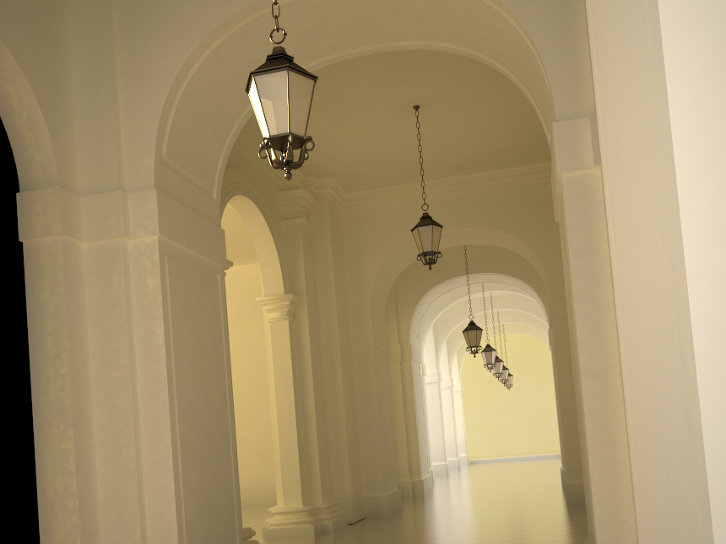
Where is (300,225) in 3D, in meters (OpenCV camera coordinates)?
(-1.14, -0.83, 13.98)

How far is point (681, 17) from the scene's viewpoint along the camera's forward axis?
5.31 feet

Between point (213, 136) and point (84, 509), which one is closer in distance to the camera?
point (84, 509)

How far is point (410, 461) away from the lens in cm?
1875

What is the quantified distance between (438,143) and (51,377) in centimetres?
860

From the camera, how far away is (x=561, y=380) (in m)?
14.0

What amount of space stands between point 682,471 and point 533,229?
1332 centimetres

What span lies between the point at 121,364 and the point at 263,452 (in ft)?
45.0

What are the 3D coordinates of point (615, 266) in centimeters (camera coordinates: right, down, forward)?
(95, -2, 281)

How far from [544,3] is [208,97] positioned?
10.9 ft

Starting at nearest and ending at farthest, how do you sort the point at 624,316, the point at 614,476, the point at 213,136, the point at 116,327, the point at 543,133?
the point at 624,316 < the point at 614,476 < the point at 116,327 < the point at 213,136 < the point at 543,133

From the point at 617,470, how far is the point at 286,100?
3.65 meters

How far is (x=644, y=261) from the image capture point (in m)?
2.06

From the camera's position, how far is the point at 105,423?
6616 mm

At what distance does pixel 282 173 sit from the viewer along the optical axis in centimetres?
1406

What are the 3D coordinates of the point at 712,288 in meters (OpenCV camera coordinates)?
(0.71, 0.03, 1.49)

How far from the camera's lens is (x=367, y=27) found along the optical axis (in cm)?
784

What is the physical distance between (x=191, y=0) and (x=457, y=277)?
13030 mm

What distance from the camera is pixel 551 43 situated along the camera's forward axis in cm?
641

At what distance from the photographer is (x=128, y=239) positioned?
6.97m

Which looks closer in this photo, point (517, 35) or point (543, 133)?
point (517, 35)

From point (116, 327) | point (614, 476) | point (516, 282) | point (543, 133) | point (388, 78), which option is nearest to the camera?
point (614, 476)

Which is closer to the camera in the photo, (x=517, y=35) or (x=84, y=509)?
(x=84, y=509)
